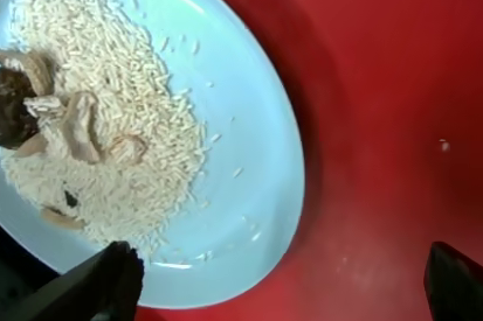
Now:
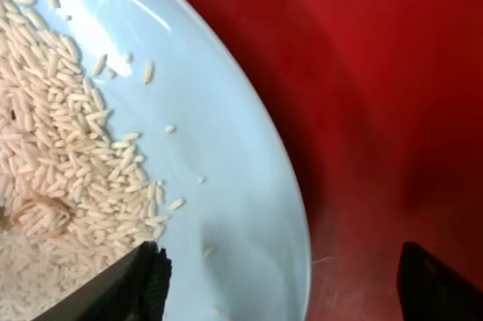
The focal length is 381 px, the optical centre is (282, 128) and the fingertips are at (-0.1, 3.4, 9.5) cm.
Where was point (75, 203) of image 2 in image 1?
[148, 139]
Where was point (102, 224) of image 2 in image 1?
[165, 154]
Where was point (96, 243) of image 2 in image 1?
[161, 168]
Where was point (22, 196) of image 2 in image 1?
[113, 135]
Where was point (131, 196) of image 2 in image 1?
[184, 133]
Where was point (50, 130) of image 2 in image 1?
[132, 89]
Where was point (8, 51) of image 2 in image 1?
[105, 38]
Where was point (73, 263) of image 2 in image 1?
[144, 185]
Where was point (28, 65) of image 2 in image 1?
[117, 47]
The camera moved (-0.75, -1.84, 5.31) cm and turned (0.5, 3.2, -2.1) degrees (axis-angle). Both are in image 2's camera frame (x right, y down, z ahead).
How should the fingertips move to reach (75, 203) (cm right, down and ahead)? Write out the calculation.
Match in image 1: (148, 139)
Lens distortion: small
With the camera's turn undone = (148, 139) rotated by (-0.5, -3.2, 2.1) degrees = (123, 137)
Shift in y = 137 − 203 = -66 px
Pixels from centre = 137 − 128 = 9 px
Depth = (focal length × move down − pixels from centre × move ahead) ÷ shift = (381 × (-1.84) − 9 × 5.31) ÷ (-66) = (-701.04 − 47.79) ÷ (-66) = -748.83 ÷ (-66) = 11.3 cm
Right of the camera = (x − centre x) × depth ÷ focal length = (75 − 282) × 11.3 ÷ 381 = -6.1 cm
Down from the camera = (y − centre y) × depth ÷ focal length = (203 − 128) × 11.3 ÷ 381 = 2.2 cm
Offset = (right, down, depth) − fingertips = (-6.1, 2.2, 11.3) − (-0.1, 3.4, 9.5) = (-6.0, -1.2, 1.8) cm
Between the fingers? no
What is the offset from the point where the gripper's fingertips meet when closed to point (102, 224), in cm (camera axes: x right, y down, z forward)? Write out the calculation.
Match in image 1: (165, 154)
Lens distortion: small
With the camera's turn undone = (165, 154) rotated by (-0.5, -3.2, 2.1) degrees = (140, 153)
Shift in y = 153 − 224 = -71 px
Pixels from centre = 153 − 128 = 25 px
Depth = (focal length × move down − pixels from centre × move ahead) ÷ shift = (381 × (-1.84) − 25 × 5.31) ÷ (-71) = (-701.04 − 132.75) ÷ (-71) = -833.79 ÷ (-71) = 11.7 cm
Right of the camera = (x − centre x) × depth ÷ focal length = (102 − 282) × 11.7 ÷ 381 = -5.5 cm
Down from the camera = (y − centre y) × depth ÷ focal length = (224 − 128) × 11.7 ÷ 381 = 2.9 cm
Offset = (right, down, depth) − fingertips = (-5.5, 2.9, 11.7) − (-0.1, 3.4, 9.5) = (-5.4, -0.5, 2.2) cm
Between the fingers? no
